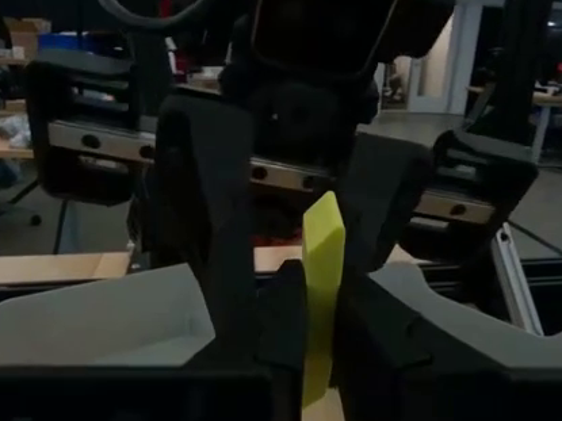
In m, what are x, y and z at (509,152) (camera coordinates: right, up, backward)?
(0.084, 0.021, -0.160)

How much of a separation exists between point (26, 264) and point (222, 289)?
57.6cm

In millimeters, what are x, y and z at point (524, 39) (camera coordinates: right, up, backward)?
(241, 169, -428)

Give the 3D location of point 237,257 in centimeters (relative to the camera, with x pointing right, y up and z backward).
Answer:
(-1.2, -1.3, -11.8)

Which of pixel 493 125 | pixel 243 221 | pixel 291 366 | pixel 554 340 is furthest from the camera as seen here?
pixel 493 125

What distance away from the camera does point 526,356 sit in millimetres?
379

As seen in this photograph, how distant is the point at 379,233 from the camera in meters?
0.15

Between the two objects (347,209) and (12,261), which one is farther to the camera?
(12,261)

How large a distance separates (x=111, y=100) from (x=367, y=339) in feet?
0.42

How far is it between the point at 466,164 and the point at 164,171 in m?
0.11

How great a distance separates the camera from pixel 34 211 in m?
3.00

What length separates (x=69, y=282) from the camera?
20.81 inches

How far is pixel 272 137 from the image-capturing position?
164 millimetres

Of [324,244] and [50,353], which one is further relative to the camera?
[50,353]

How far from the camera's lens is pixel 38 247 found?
2.51m

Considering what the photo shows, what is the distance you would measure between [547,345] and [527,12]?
312 mm

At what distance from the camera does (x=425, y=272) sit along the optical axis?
571 millimetres

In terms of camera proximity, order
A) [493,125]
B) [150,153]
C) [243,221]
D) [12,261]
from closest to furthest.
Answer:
[243,221], [150,153], [493,125], [12,261]

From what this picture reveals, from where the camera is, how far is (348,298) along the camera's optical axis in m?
0.08

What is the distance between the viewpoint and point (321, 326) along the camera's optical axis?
0.09 m

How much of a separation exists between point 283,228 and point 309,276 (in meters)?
0.10

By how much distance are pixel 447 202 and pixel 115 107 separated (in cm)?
13.0

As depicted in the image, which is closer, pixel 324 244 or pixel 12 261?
pixel 324 244
